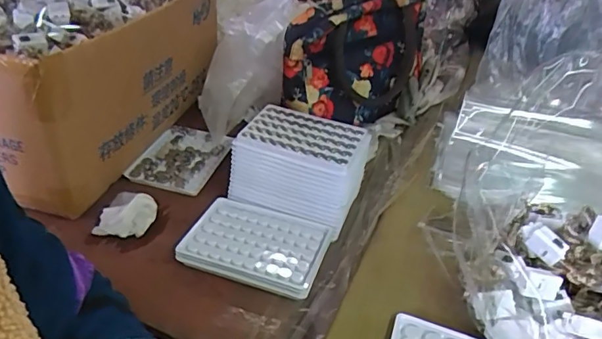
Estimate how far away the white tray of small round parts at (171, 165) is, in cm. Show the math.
Endpoints: (123, 175), (232, 138)
True size ~ 14.1 cm
Size in pixels = sqrt((232 - 123)**2 + (175 - 138)**2) = 115 px
Focal length ~ 500 px
Distance = focal length * true size / size in pixels = 500 * 14.1 / 115 = 61.3 cm
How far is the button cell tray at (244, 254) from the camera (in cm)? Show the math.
Endpoints: (190, 229), (318, 269)
True size ~ 13.3 cm
Size in pixels = sqrt((318 - 190)**2 + (269 - 229)**2) = 134 px
Distance = focal length * true size / size in pixels = 500 * 13.3 / 134 = 49.6 cm
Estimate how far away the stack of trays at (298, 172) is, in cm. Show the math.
Endpoints: (233, 140), (359, 190)
True size ~ 14.7 cm
Size in pixels = sqrt((359 - 233)**2 + (190 - 140)**2) = 136 px
Distance = focal length * true size / size in pixels = 500 * 14.7 / 136 = 54.0 cm
